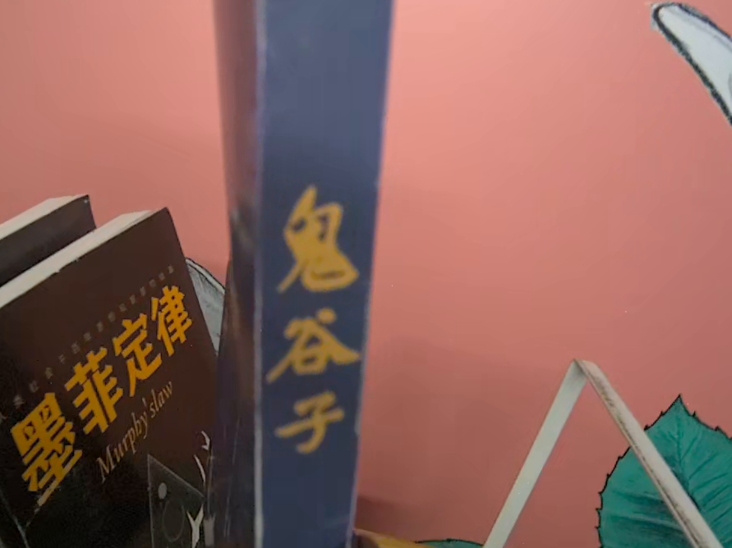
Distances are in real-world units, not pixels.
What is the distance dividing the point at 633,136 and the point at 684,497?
29.2 cm

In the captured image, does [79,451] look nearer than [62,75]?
Yes

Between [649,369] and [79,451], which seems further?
[649,369]

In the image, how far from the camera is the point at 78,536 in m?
0.184

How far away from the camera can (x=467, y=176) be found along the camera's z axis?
464 mm

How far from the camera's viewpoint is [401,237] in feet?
1.577

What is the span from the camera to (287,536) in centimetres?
6.6

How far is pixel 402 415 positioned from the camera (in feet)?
1.799

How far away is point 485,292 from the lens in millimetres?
502

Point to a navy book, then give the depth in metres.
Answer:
(310, 254), 0.054 metres

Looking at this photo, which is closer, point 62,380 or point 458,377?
point 62,380

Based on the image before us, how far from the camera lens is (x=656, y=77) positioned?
0.443 m

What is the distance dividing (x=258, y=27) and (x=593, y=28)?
17.55 inches

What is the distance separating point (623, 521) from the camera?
0.593m

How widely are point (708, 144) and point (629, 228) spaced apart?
0.079 meters

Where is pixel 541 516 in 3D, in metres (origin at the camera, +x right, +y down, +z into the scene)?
(0.169, 0.224, 0.592)

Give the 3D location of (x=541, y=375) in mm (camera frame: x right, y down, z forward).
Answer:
(154, 85, 535)

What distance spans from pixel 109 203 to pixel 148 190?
0.126ft
